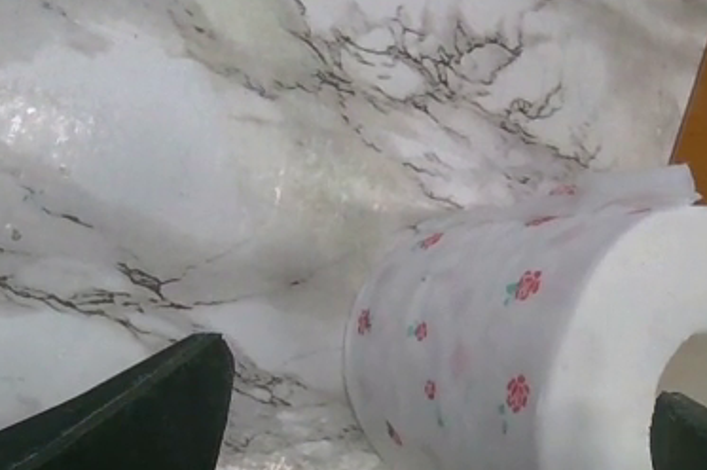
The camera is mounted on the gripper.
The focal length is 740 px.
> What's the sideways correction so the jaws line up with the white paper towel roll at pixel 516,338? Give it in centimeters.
right by 2.0
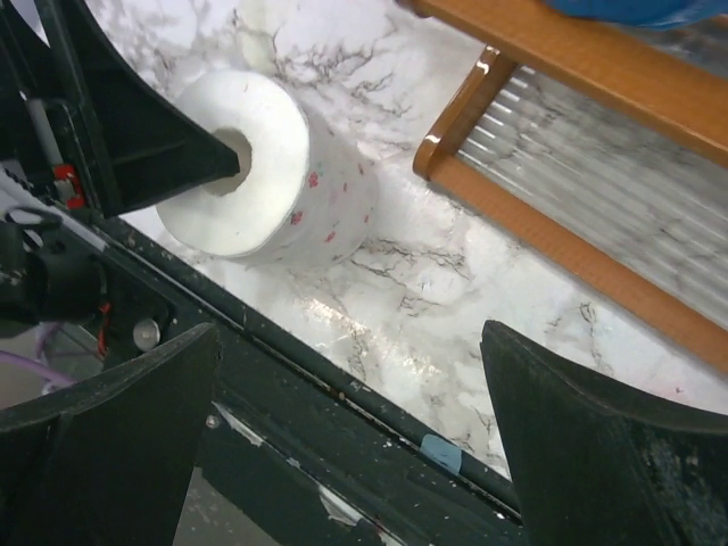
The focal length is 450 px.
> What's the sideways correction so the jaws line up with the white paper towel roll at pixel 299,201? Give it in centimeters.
left by 2.9
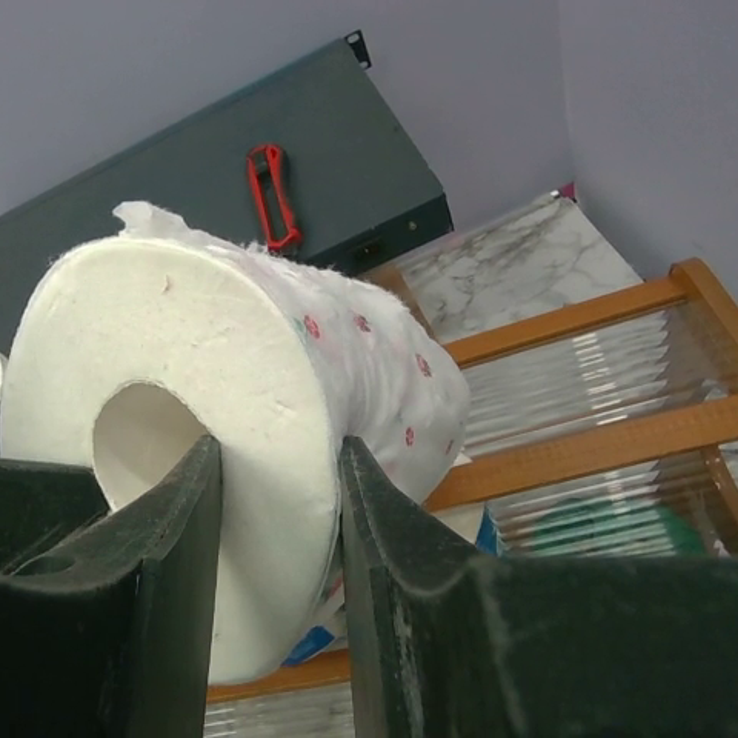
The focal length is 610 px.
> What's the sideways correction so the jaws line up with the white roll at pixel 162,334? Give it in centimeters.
left by 2.8
